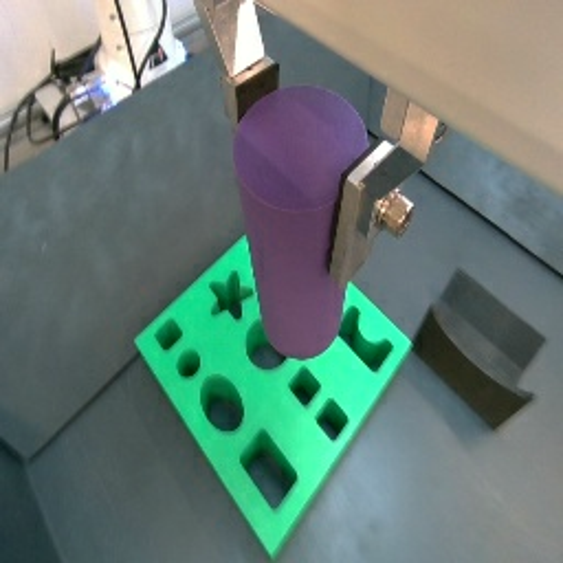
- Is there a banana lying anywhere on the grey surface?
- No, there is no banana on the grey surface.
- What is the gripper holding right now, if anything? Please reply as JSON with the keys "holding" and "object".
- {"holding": true, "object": "purple cylinder"}
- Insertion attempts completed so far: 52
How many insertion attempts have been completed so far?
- 52 attempts
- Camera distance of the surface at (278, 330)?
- 6.9 inches
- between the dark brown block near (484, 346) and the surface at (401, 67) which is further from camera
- The dark brown block near (484, 346)
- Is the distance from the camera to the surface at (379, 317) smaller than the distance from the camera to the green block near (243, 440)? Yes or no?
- No
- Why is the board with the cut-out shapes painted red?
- It's actually green, not red.
